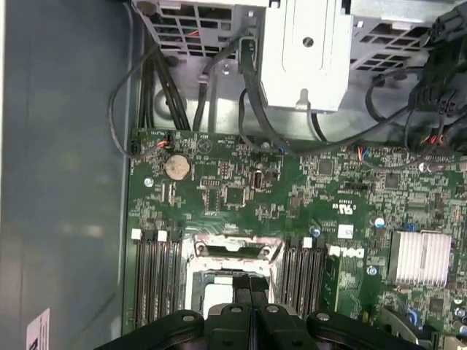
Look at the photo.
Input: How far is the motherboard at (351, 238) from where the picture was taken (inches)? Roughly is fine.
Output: About 10 inches from the camera.
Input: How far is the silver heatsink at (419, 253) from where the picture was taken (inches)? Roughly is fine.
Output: About 9 inches from the camera.
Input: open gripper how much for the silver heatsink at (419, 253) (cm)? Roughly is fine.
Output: Something like 5 centimetres.
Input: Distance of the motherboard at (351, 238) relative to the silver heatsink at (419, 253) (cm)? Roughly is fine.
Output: Estimated: 6 centimetres.
